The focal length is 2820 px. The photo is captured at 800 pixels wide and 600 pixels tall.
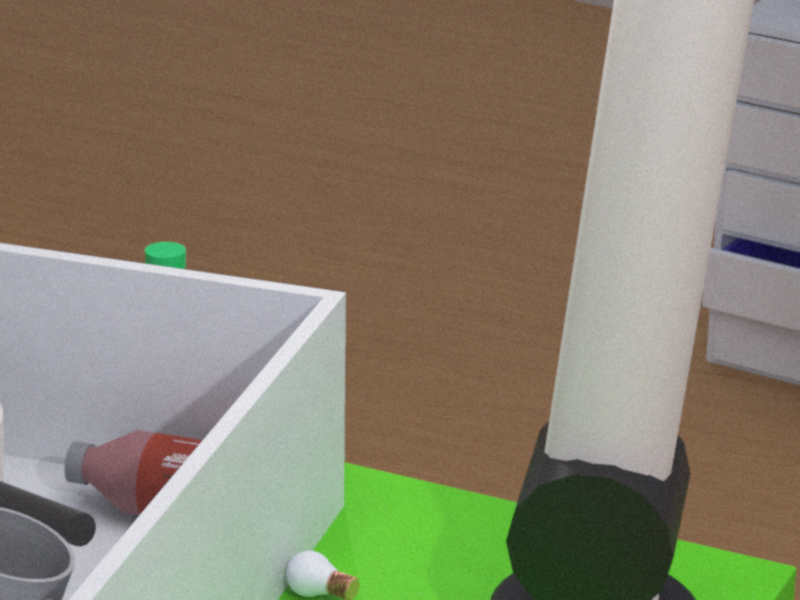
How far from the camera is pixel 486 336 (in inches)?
153.64

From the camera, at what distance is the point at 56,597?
5.598 ft

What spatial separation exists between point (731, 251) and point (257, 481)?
199.3cm

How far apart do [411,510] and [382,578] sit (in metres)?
0.102

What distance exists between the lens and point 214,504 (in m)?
1.774

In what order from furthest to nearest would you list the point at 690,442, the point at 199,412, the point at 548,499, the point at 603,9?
the point at 603,9
the point at 690,442
the point at 199,412
the point at 548,499

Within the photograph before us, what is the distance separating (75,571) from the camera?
1955 millimetres

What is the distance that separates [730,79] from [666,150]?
5.7 centimetres

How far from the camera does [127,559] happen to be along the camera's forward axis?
1.638 meters

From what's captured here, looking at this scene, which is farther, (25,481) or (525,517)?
(25,481)

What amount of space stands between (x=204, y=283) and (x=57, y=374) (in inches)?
5.81

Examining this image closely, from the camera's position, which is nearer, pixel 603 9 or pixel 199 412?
pixel 199 412

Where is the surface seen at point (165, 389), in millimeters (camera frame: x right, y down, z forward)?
(-170, 65, 2048)

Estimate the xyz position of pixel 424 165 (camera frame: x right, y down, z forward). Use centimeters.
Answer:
(3.9, -21.4, 449.0)

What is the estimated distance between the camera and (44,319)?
2056 mm

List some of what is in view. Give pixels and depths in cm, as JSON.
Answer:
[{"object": "bulb", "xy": [319, 577], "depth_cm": 191.6}]

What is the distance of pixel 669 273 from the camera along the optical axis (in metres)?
1.721

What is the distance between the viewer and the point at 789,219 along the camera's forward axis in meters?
3.684
